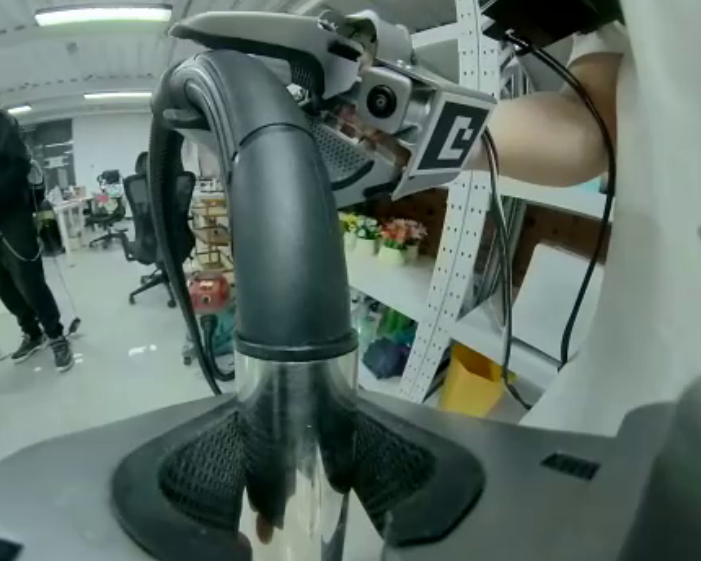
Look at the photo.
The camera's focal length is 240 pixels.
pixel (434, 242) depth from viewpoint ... 142cm
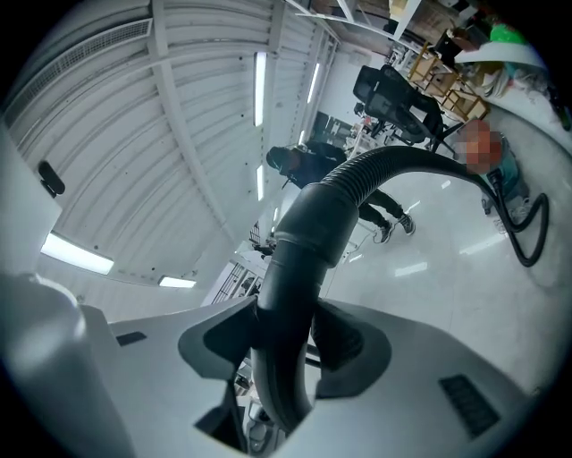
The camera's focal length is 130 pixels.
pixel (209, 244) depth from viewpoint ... 328cm
